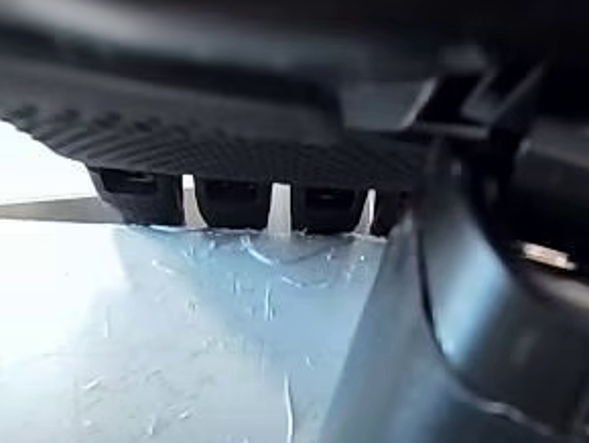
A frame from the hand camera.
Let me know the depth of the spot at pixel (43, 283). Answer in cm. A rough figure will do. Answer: Approximately 11 cm.
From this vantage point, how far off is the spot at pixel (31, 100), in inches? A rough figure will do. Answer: 3 in from the camera.
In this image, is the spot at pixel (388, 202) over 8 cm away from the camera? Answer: yes
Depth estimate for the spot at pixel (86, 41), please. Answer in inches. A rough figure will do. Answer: It's 2 in away.
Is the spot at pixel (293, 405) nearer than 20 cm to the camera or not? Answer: yes
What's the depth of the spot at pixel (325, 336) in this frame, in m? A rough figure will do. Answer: I'd say 0.11 m.
